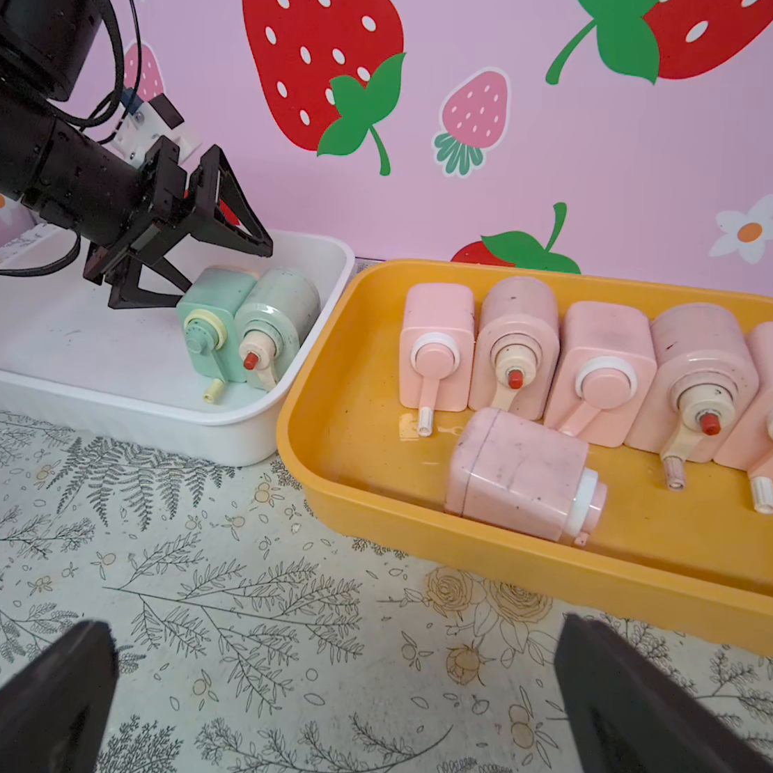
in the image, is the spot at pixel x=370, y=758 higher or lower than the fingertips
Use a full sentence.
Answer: The spot at pixel x=370, y=758 is lower in the image.
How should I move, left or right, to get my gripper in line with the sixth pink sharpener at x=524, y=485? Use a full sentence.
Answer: With the gripper as reference, the sixth pink sharpener at x=524, y=485 sits to the right.
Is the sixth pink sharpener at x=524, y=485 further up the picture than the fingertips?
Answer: Yes.
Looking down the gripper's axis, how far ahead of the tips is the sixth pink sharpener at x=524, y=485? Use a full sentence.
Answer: Looking down the gripper's axis, the fingertips are behind the sixth pink sharpener at x=524, y=485 by 5.1 in.
